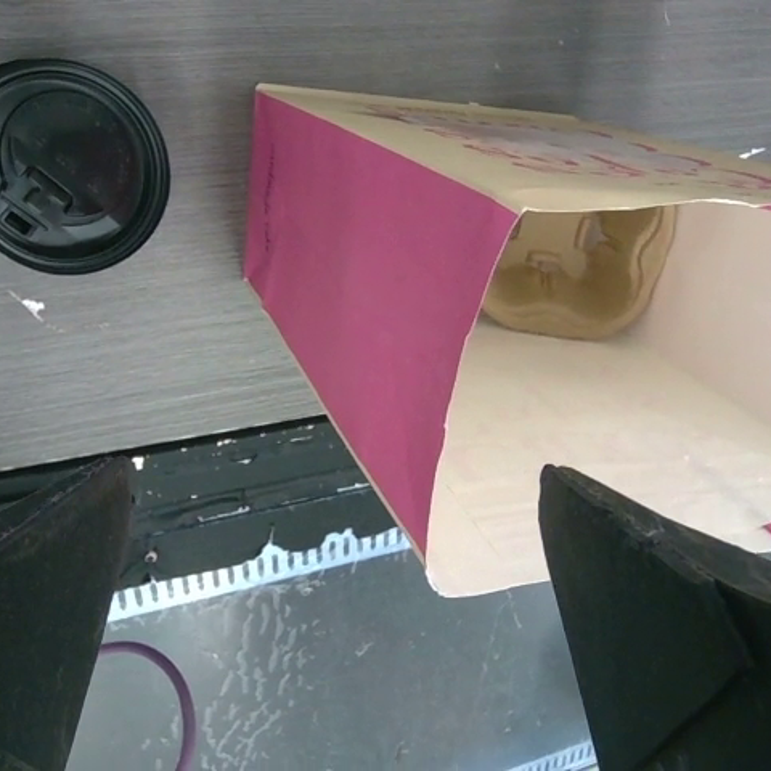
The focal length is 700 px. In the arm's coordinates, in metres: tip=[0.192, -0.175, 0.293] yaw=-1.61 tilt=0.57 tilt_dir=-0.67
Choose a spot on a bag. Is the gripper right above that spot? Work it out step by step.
Bag: pixel (371, 289)
Where the gripper would land: (162, 229)
Error right in the image ≈ 0.040 m
Error up in the image ≈ 0.017 m, after correcting for the viewing angle (in raw pixels, the point is below the landing spot)
Image right, in the arm's axes = (cos(yaw), sin(yaw)) = (cos(-1.61), sin(-1.61)) = (-0.039, -0.999)
Image up, in the arm's axes = (-sin(yaw), cos(yaw)) = (0.999, -0.039)
Move = error right · image right + error up · image up = 0.040 · (-0.039, -0.999) + 0.017 · (0.999, -0.039) = (0.015, -0.041) m
Goal = tip + move = (0.192, -0.175) + (0.015, -0.041) = (0.207, -0.216) m
Length of the move = √(0.015² + (-0.041)²) = 0.044 m
Lined up (within 0.02 m)? 0.044 ≥ 0.02, so no
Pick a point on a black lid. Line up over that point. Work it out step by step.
Black lid: pixel (58, 166)
Where the gripper would land: (162, 229)
Error right in the image ≈ -0.050 m
Error up in the image ≈ 0.041 m
Image right, in the arm's axes = (cos(yaw), sin(yaw)) = (cos(-1.61), sin(-1.61)) = (-0.039, -0.999)
Image up, in the arm's axes = (-sin(yaw), cos(yaw)) = (0.999, -0.039)
Move = error right · image right + error up · image up = -0.050 · (-0.039, -0.999) + 0.041 · (0.999, -0.039) = (0.043, 0.048) m
Goal = tip + move = (0.192, -0.175) + (0.043, 0.048) = (0.235, -0.127) m
Length of the move = √(0.043² + 0.048²) = 0.064 m
Lined up already (within 0.02 m)? 0.064 ≥ 0.02, so no
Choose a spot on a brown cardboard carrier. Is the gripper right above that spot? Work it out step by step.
Brown cardboard carrier: pixel (580, 273)
Where the gripper would land: (162, 229)
Error right in the image ≈ 0.228 m
Error up in the image ≈ -0.026 m
Image right, in the arm's axes = (cos(yaw), sin(yaw)) = (cos(-1.61), sin(-1.61)) = (-0.039, -0.999)
Image up, in the arm's axes = (-sin(yaw), cos(yaw)) = (0.999, -0.039)
Move = error right · image right + error up · image up = 0.228 · (-0.039, -0.999) + (-0.026) · (0.999, -0.039) = (-0.035, -0.227) m
Goal = tip + move = (0.192, -0.175) + (-0.035, -0.227) = (0.157, -0.402) m
Length of the move = √((-0.035)² + (-0.227)²) = 0.230 m
Lined up (within 0.02 m)? 0.230 ≥ 0.02, so no
